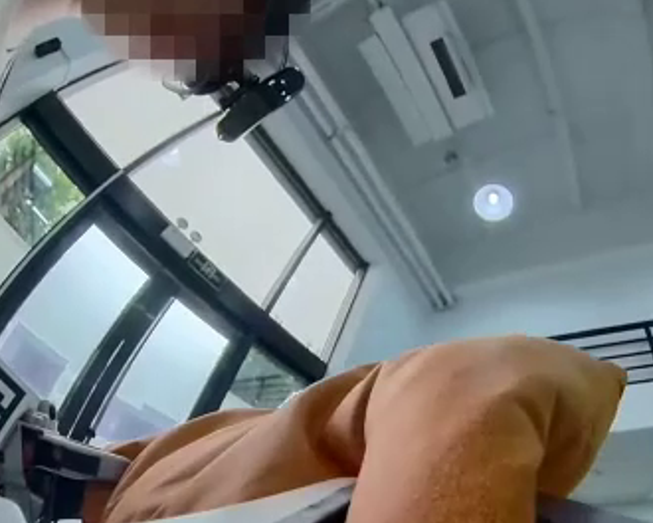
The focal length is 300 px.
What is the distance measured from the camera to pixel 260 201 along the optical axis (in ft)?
11.309

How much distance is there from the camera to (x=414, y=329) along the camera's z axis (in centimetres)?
424.8

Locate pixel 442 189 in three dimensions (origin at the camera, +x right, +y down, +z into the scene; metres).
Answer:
(1.804, -1.242, 4.679)

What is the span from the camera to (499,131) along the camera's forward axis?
12.575ft

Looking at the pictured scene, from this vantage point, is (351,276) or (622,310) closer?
(622,310)

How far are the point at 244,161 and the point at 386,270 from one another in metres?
2.241

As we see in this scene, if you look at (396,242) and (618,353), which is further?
(396,242)

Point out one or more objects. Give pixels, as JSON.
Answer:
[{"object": "pillow", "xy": [432, 478]}]

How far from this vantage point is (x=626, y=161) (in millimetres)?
3038

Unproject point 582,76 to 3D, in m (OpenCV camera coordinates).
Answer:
(3.062, -2.735, 2.870)

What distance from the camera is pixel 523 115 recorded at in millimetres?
3550

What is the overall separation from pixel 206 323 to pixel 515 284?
3.996 m

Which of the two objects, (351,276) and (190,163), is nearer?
(190,163)

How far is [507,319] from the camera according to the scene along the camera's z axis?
3.485 m

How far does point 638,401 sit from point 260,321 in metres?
3.703

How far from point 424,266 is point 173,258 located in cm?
324.3

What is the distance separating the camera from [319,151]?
3772 mm

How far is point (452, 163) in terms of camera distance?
4.156 metres
